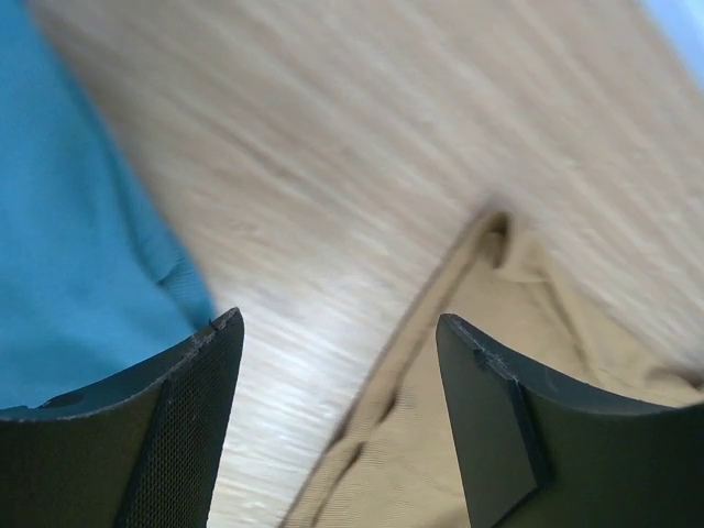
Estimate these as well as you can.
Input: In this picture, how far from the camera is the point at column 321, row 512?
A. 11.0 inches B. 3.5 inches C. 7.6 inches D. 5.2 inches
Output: A. 11.0 inches
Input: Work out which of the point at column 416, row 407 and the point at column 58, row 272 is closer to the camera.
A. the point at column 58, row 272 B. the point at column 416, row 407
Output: A. the point at column 58, row 272
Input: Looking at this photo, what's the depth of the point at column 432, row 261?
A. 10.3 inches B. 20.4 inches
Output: A. 10.3 inches
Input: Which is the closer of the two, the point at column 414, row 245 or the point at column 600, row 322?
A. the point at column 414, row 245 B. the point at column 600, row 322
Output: A. the point at column 414, row 245
